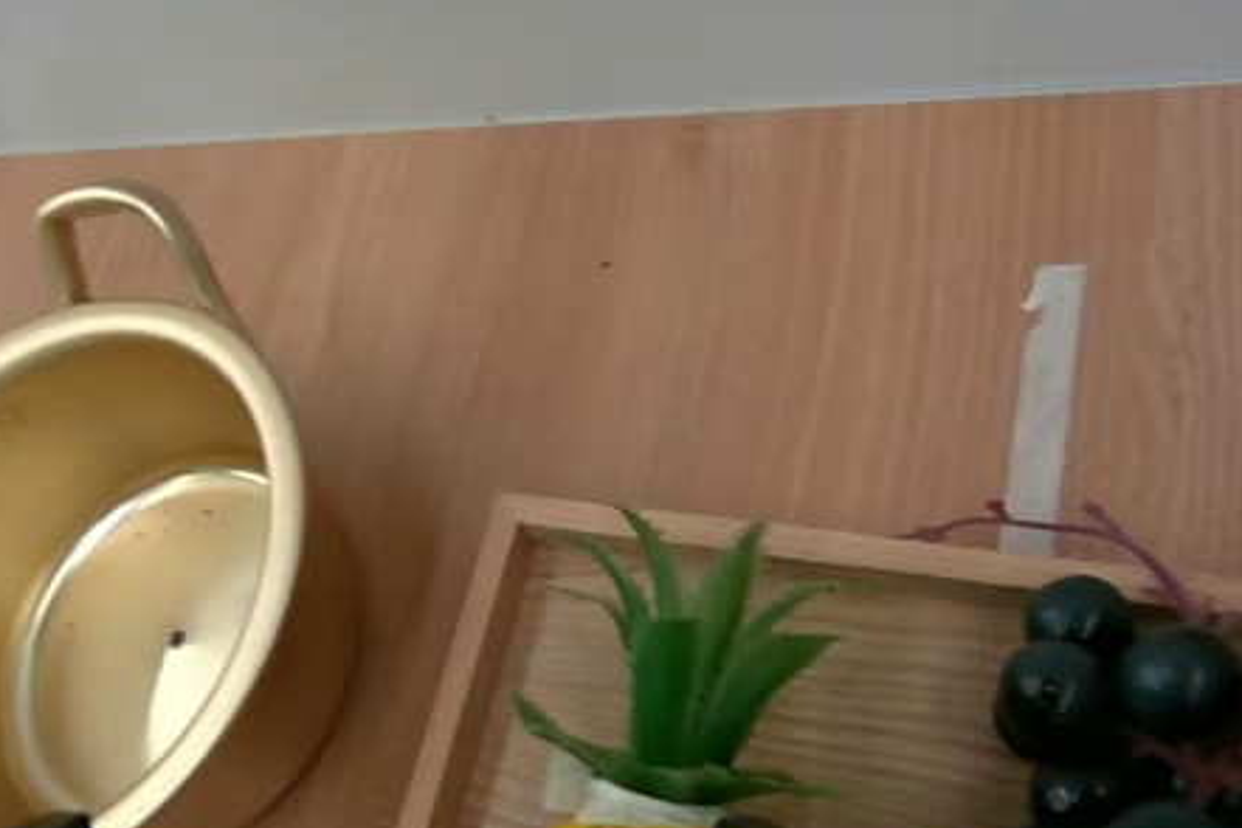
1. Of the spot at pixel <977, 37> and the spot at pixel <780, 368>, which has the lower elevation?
The spot at pixel <780, 368>.
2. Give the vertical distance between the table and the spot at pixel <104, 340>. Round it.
7 centimeters.
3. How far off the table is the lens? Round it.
27 centimeters.
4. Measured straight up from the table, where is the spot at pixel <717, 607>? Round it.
7 centimeters.
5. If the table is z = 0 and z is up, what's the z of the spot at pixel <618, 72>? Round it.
2 centimeters.
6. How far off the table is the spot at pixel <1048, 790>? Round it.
4 centimeters.
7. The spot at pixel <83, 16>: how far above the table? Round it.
6 centimeters.
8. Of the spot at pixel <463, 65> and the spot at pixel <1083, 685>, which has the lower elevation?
The spot at pixel <463, 65>.
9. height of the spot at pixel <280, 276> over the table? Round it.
0 centimeters.
